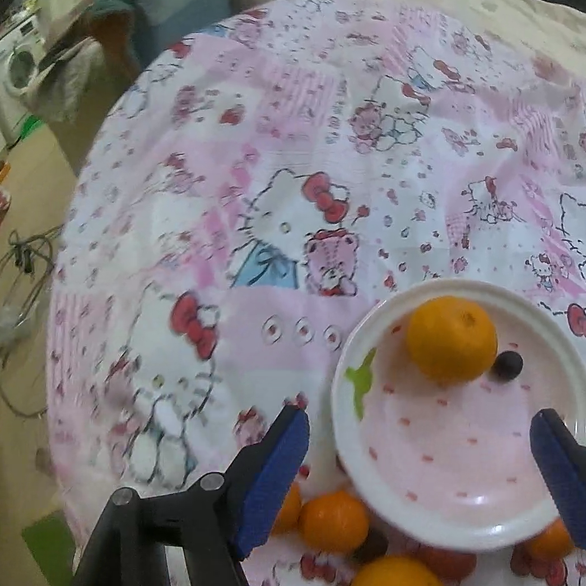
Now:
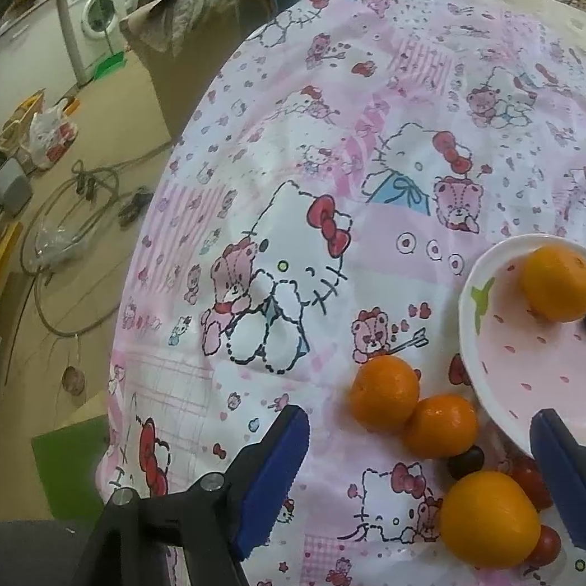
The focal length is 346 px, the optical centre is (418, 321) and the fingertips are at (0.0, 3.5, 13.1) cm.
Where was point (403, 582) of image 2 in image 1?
out of view
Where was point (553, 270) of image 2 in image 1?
[437, 332]
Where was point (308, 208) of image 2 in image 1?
[170, 314]
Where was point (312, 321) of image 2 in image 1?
[194, 433]
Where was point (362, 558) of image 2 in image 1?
out of view
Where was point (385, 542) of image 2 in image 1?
out of view
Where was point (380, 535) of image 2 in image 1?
out of view
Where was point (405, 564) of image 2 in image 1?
out of view
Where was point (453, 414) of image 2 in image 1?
[336, 516]
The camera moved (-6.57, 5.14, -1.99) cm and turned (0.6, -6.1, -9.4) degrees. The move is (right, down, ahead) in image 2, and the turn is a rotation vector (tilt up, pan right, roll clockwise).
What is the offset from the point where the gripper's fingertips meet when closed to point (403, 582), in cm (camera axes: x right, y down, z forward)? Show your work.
Match in image 1: out of view, so can't triangulate
Depth by eye ~ 16.7 cm
Right of the camera ~ -0.9 cm
Down from the camera ~ 16.0 cm
From the fingertips = (right, down, depth) - fingertips = (-0.9, 16.0, 16.7) - (0.0, 3.5, 13.1) = (-0.9, 12.5, 3.6) cm
Between the fingers? no
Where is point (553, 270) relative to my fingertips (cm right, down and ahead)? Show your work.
Match in image 1: (437, 332)
Lens distortion: too large to triangulate
Depth by eye ~ 23.8 cm
Right of the camera ~ 9.9 cm
Down from the camera ~ -3.7 cm
From the fingertips = (right, down, depth) - fingertips = (9.9, -3.7, 23.8) - (0.0, 3.5, 13.1) = (9.9, -7.2, 10.7) cm
Between the fingers? no
